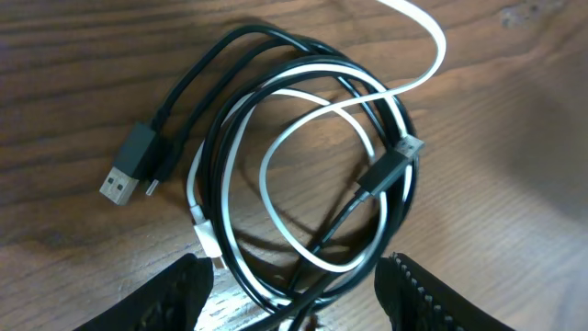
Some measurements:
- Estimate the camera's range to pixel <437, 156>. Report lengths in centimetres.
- Approximately 19.5 cm.
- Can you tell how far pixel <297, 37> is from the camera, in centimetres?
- I'd say 15.9 cm.
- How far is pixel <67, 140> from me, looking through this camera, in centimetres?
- Approximately 12.0 cm.
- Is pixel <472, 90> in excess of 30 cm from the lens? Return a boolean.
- False
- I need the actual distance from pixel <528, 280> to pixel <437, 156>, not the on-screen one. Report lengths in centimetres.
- Around 13.3 cm, point to point.
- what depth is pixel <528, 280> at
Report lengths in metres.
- Pixel <528, 280> sits about 0.228 m away.
